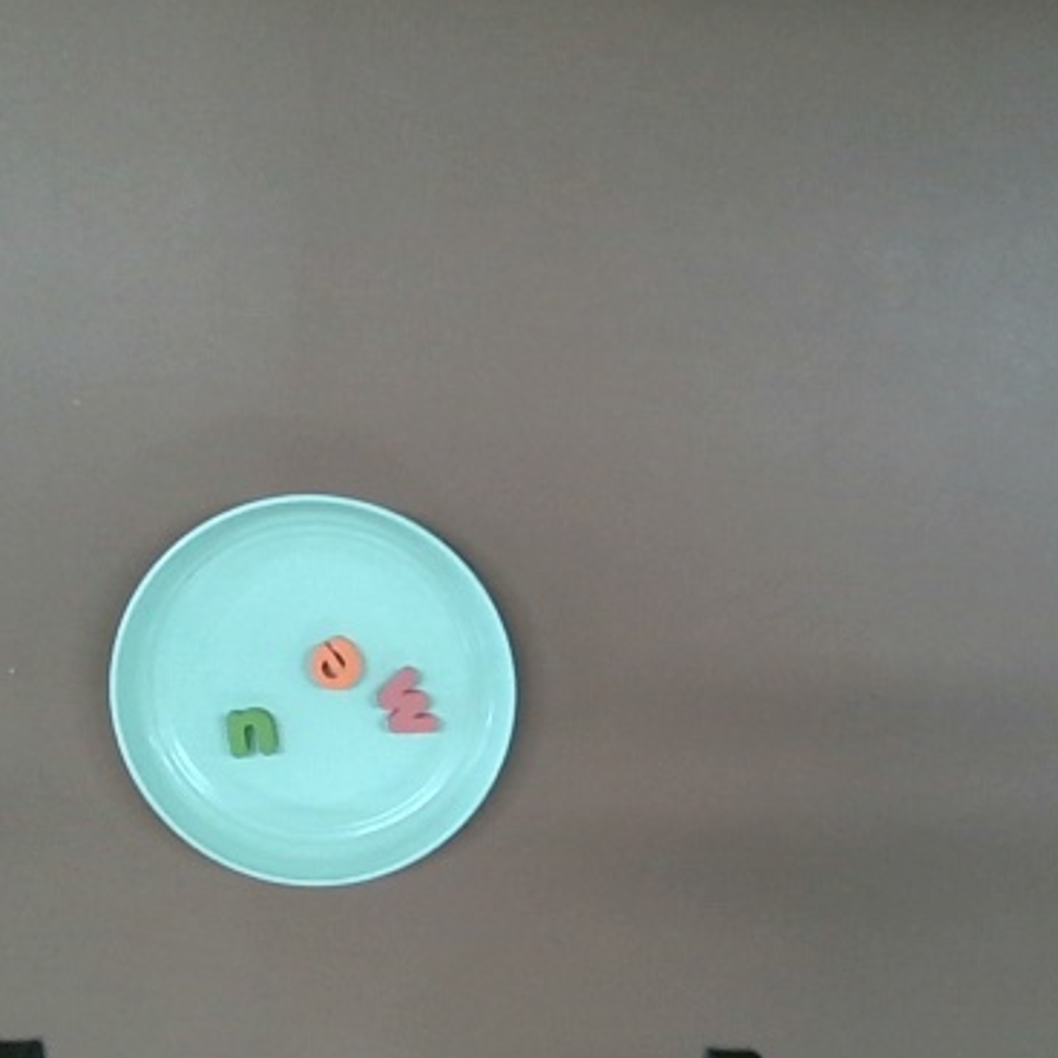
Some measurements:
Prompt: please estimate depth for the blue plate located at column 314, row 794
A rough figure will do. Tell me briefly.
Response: 577 millimeters from the camera.

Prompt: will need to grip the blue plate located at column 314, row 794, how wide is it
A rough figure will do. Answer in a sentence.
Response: I'd say 197 millimeters.

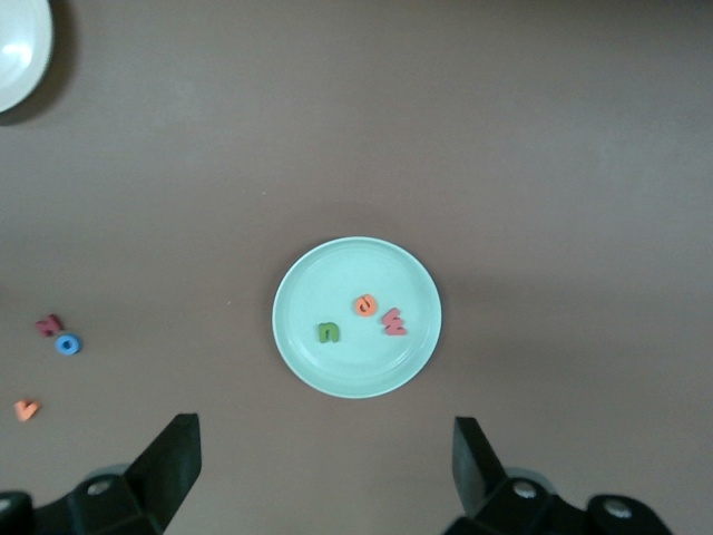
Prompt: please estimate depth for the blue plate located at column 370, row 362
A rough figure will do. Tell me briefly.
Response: 538 millimeters from the camera.

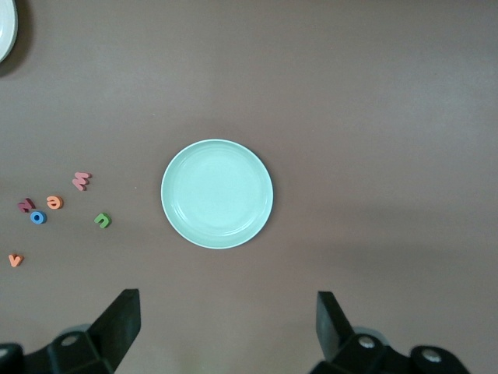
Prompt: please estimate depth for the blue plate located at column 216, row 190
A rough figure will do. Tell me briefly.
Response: 549 millimeters from the camera.

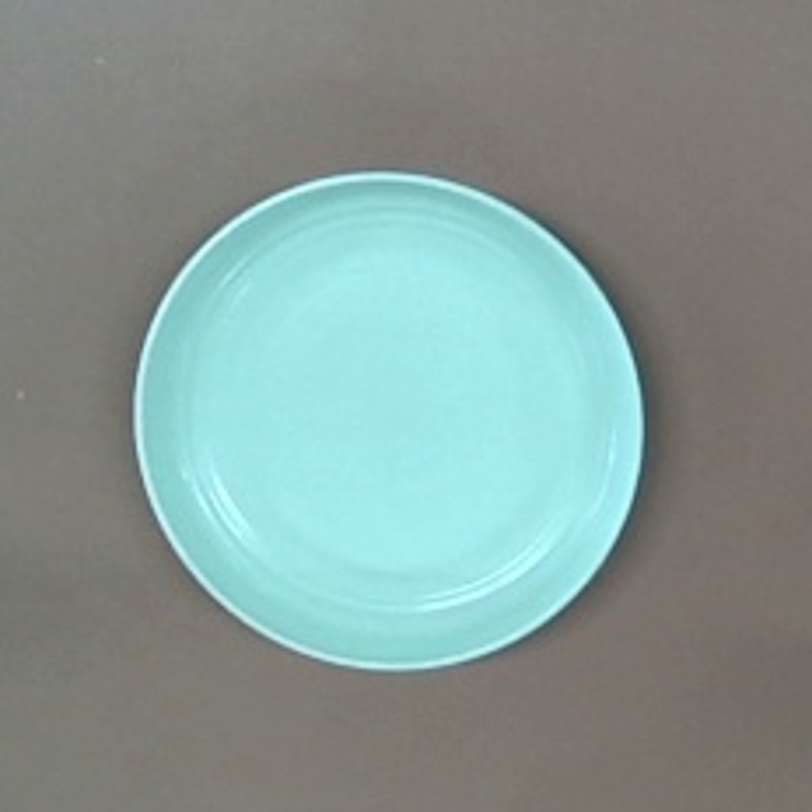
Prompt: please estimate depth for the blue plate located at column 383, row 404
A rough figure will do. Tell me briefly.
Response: 544 millimeters from the camera.

